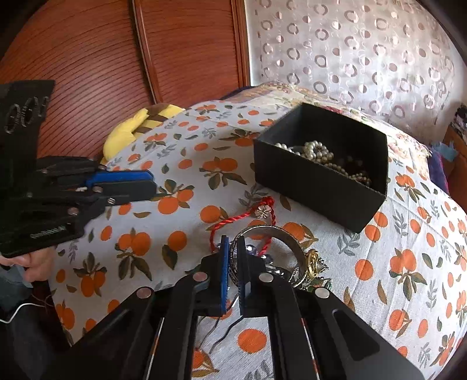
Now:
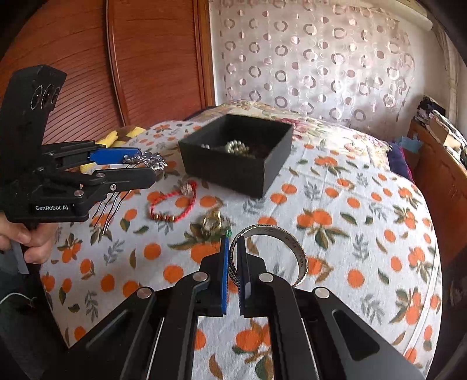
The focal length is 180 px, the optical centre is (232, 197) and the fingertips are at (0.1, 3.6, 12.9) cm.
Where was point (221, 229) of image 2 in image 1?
[314, 275]
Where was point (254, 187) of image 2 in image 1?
[357, 220]
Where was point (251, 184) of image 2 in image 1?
[353, 215]
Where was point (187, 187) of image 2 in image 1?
[265, 209]
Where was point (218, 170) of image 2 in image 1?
[304, 184]
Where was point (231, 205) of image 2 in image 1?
[324, 241]
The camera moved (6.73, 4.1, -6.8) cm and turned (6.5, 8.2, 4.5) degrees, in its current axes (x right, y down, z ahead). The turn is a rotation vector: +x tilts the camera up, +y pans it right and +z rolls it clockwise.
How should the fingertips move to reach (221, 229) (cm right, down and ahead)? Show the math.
Match in image 1: (314, 275)
Lens distortion: too large to triangulate
Depth: about 19.4 cm
Right of the camera = (x - centre x) * depth / focal length = (221 - 232) * 19.4 / 180 = -1.2 cm
Down from the camera = (y - centre y) * depth / focal length = (229 - 197) * 19.4 / 180 = 3.4 cm
Offset = (right, down, depth) - fingertips = (-1.2, 3.4, 19.4) - (0.1, 3.6, 12.9) = (-1.3, -0.2, 6.5) cm
If I closed now, would that point be between the fingertips? no
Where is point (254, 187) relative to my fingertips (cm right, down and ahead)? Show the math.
Match in image 1: (357, 220)
Lens distortion: too large to triangulate
Depth: about 21.3 cm
Right of the camera = (x - centre x) * depth / focal length = (254 - 232) * 21.3 / 180 = 2.6 cm
Down from the camera = (y - centre y) * depth / focal length = (187 - 197) * 21.3 / 180 = -1.2 cm
Offset = (right, down, depth) - fingertips = (2.6, -1.2, 21.3) - (0.1, 3.6, 12.9) = (2.5, -4.8, 8.4) cm
If I closed now, would that point be between the fingertips? no
